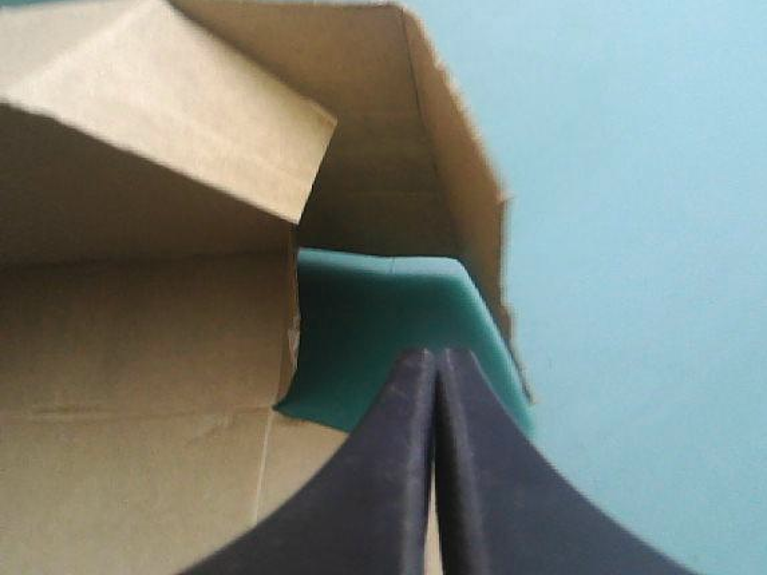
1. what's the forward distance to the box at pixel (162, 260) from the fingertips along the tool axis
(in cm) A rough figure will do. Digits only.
25
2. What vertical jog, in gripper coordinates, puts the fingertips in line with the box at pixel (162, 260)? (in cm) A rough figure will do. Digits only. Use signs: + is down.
8
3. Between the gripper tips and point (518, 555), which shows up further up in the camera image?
the gripper tips
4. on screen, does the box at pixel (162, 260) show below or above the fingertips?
above
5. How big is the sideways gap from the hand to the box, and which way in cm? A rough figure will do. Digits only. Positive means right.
-16
